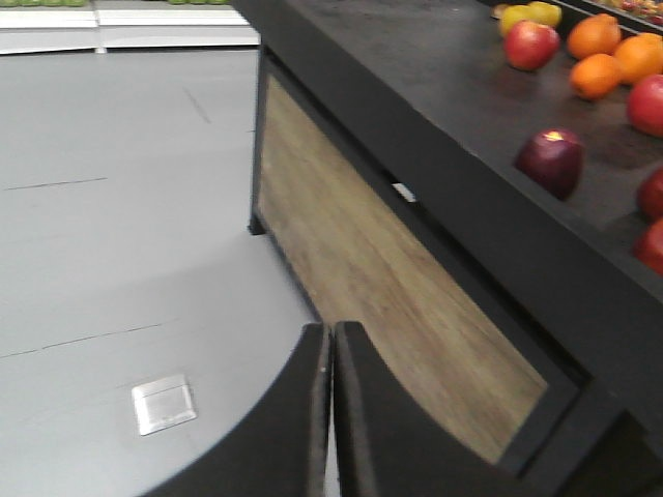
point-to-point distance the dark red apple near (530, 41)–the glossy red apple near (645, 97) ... 0.256 m
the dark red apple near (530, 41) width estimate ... 0.094 m
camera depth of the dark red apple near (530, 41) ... 0.961 m
